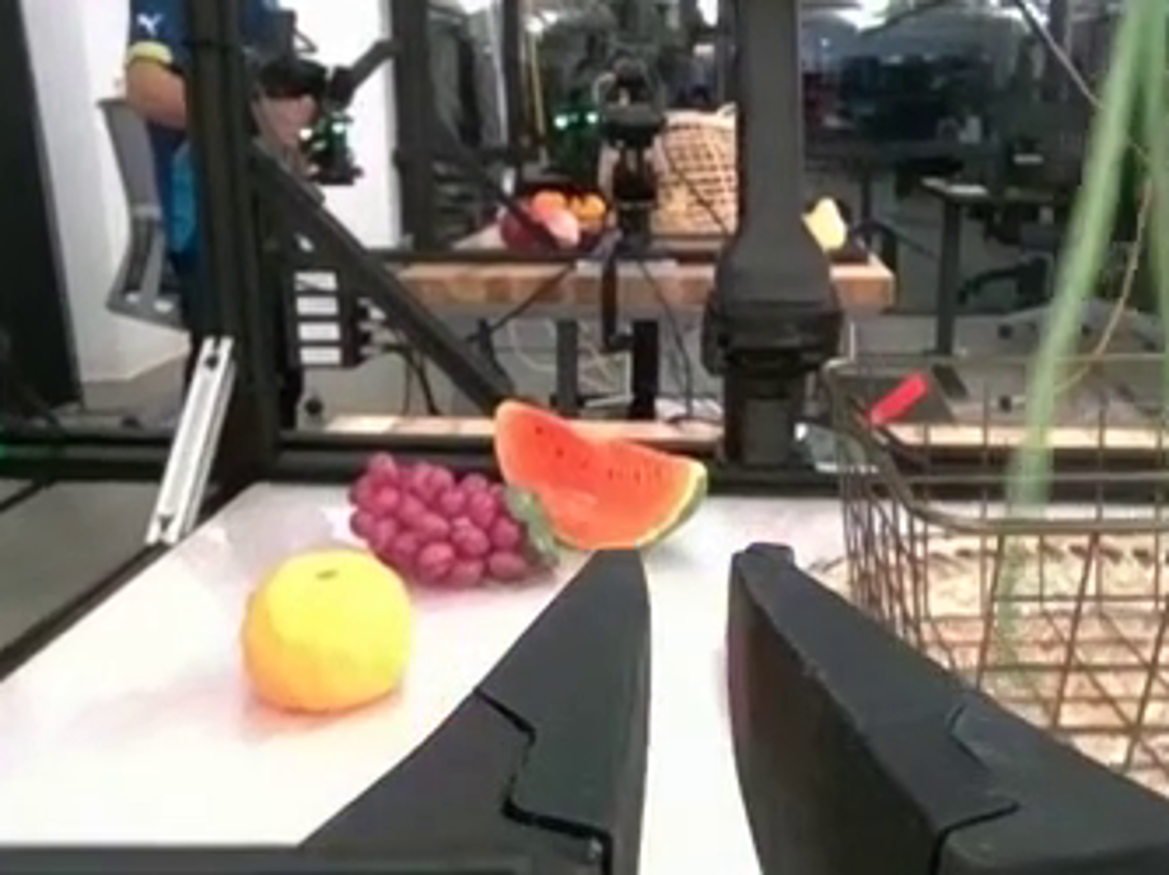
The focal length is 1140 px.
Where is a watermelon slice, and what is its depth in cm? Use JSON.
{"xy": [617, 491], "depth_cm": 64.6}
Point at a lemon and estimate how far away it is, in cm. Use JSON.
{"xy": [330, 603], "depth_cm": 48.2}
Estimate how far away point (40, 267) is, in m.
3.820
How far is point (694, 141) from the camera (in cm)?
220.4
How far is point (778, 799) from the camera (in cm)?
8.6
